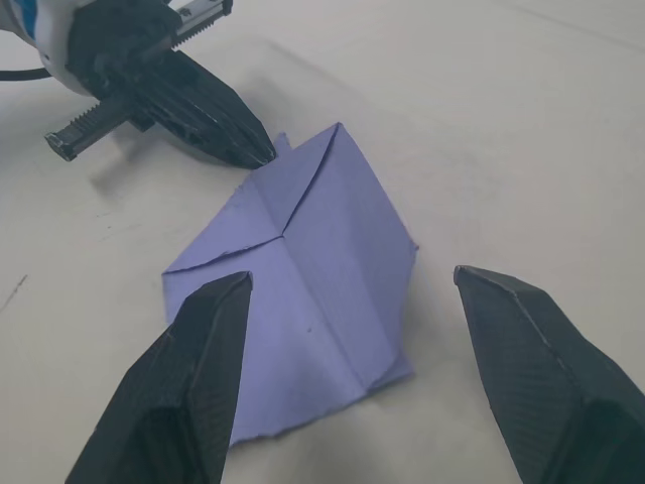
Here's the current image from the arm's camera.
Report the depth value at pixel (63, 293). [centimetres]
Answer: 15.7 centimeters
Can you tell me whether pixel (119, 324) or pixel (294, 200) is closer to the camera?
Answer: pixel (119, 324)
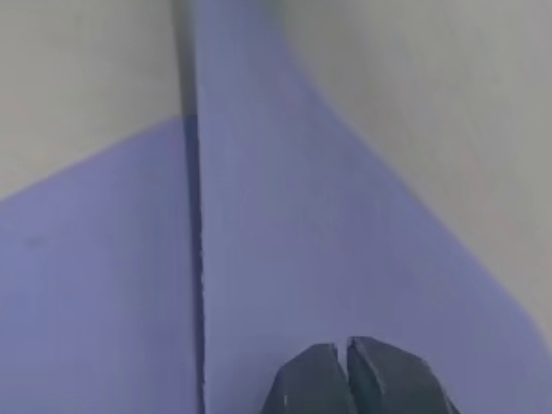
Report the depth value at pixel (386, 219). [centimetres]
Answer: 13.1 centimeters
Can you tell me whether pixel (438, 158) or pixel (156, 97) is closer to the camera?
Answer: pixel (156, 97)
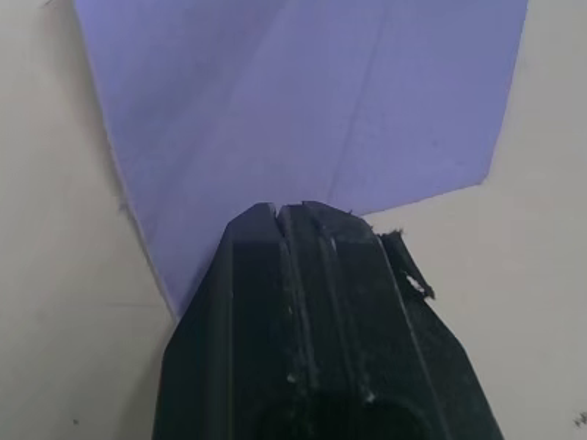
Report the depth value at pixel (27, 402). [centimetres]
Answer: 7.9 centimeters
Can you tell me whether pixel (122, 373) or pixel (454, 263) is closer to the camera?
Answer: pixel (122, 373)
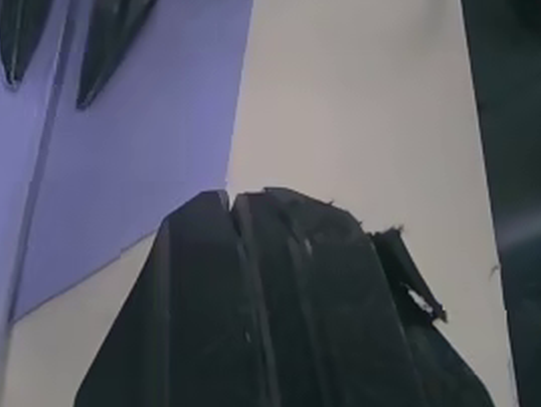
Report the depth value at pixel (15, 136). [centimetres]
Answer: 21.8 centimeters
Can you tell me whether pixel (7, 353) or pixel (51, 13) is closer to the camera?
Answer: pixel (7, 353)
